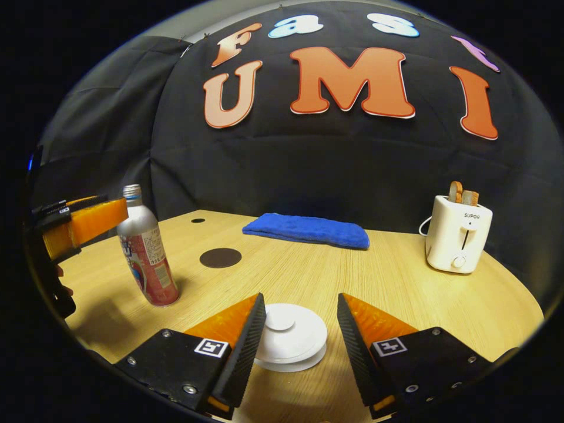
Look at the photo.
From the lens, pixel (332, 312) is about 230 mm away.
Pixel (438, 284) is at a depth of 244 mm.
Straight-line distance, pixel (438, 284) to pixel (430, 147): 416 mm.
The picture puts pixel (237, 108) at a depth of 614 mm.
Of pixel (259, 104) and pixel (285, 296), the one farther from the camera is pixel (259, 104).
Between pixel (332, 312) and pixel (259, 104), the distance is 710 mm.
